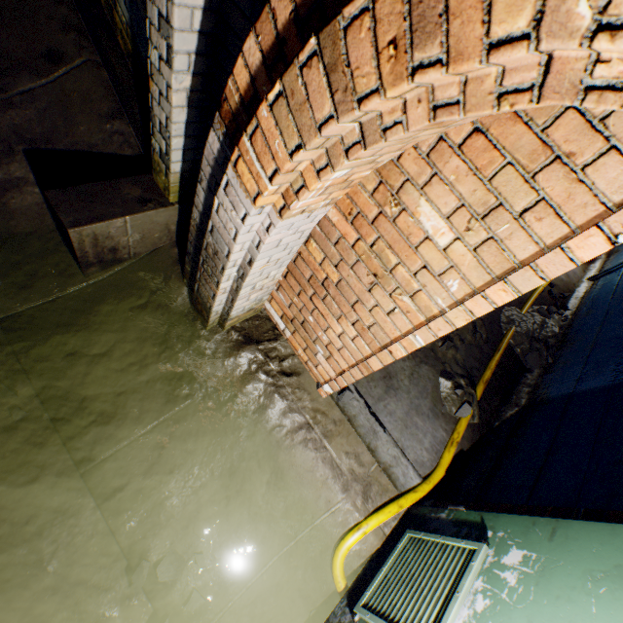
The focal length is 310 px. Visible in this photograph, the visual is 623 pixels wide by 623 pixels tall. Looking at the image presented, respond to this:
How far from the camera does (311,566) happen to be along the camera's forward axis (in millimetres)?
2195

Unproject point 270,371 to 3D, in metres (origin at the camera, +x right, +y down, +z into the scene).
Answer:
(-0.33, 0.48, 2.48)

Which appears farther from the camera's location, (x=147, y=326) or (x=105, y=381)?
(x=147, y=326)

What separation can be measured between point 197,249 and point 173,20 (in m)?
1.14

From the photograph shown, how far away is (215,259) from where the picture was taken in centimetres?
183

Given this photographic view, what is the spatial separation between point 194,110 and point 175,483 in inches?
95.3

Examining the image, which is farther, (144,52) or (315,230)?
(144,52)

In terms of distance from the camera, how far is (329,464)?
2340 millimetres

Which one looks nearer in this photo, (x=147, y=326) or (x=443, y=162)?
(x=443, y=162)

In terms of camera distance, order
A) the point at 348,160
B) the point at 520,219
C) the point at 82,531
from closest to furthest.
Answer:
the point at 348,160, the point at 520,219, the point at 82,531

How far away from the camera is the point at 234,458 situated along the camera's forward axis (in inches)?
91.4

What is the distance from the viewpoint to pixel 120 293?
2.55 metres

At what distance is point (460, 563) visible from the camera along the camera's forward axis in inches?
64.6

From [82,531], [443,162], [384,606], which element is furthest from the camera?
[82,531]

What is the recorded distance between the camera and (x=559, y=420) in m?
2.75

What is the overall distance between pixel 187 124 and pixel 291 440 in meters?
2.23

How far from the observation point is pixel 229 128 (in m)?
1.32

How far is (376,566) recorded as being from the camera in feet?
6.78

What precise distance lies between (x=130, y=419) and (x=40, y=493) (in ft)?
2.10

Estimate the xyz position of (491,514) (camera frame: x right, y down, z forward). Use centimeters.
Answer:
(105, 119, 183)

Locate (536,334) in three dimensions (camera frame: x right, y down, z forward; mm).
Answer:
(3060, 311, 4230)

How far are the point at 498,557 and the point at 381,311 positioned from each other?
53.4 inches

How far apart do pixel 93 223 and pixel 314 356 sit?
176cm
